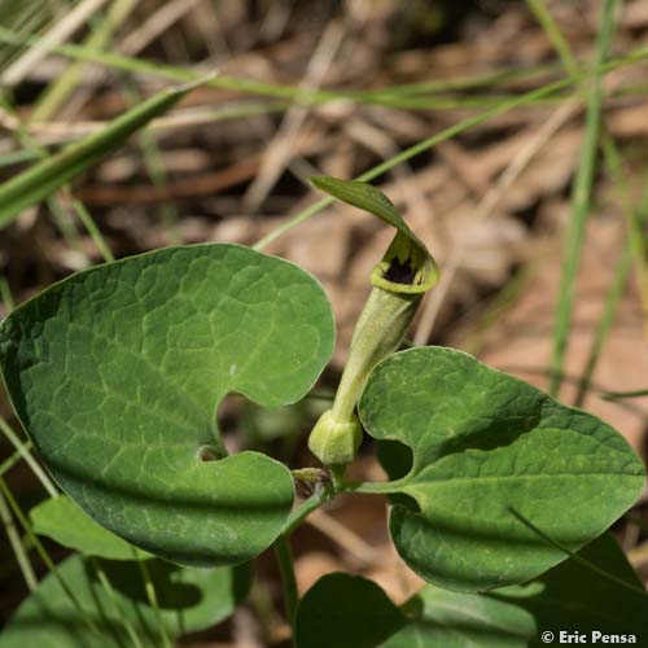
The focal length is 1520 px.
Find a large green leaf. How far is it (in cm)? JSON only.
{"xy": [79, 530], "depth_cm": 20.1}
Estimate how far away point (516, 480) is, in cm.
18.1
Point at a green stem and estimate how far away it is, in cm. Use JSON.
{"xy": [287, 576], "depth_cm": 19.8}
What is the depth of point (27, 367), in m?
0.177
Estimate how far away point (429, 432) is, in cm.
18.1
